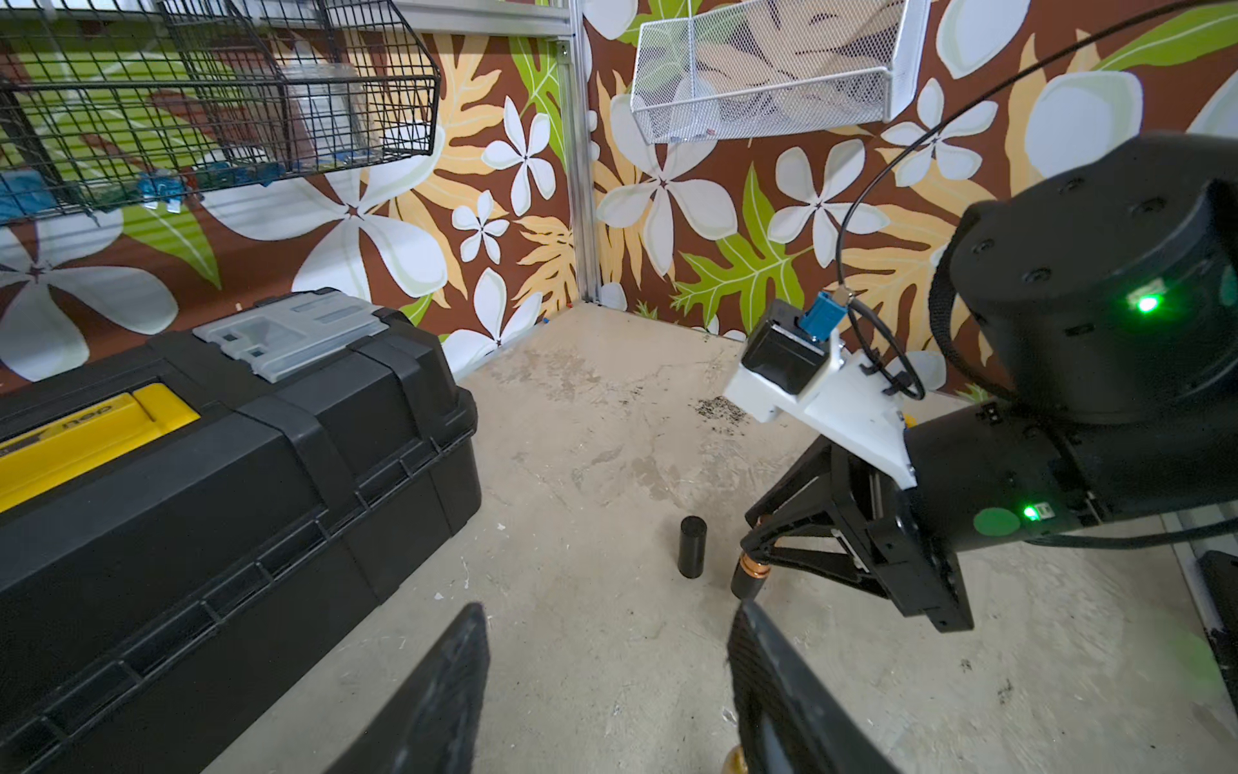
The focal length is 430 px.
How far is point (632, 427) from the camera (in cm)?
49.8
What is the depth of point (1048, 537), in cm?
17.8
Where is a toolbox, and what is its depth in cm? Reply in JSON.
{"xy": [238, 474], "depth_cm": 23.2}
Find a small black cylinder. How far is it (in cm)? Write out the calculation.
Pixel: (694, 527)
Endpoints: (690, 578), (694, 516)
Size in the image = sqrt((694 - 690)^2 + (578 - 516)^2) = 62 px
Actual size ≈ 5.0 cm
Distance from the camera = focal length * actual size / size in the image = 430 * 5.0 / 62 = 34.7 cm
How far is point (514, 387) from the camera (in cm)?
57.9
